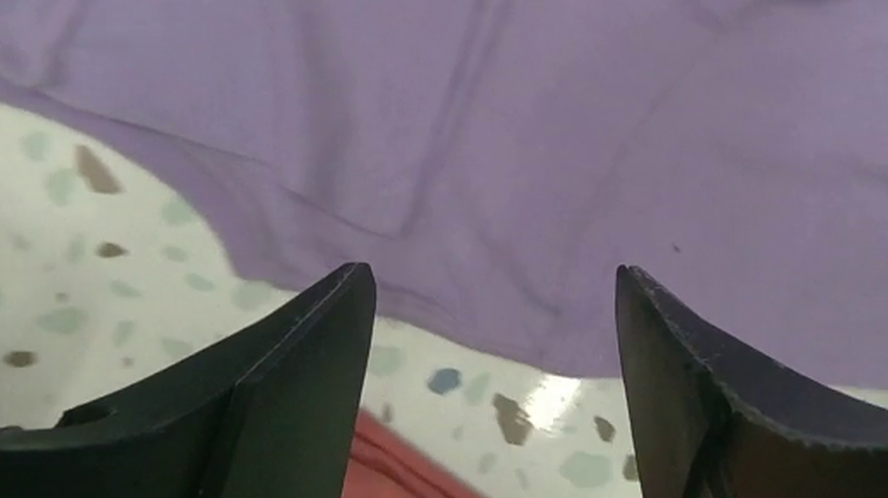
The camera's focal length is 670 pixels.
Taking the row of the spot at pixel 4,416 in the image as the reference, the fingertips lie above it.
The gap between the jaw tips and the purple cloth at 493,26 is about 180mm.
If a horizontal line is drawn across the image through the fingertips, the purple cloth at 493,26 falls above it.
